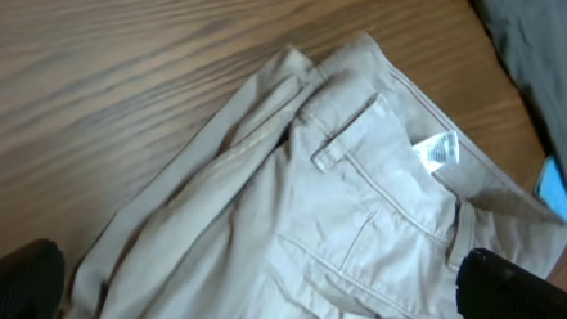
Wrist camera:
### How far forward, along the gripper's axis, is the small white label from the tips of the jaws?
183 mm

### how far is the small white label off the gripper centerline, left or right?
122 mm right

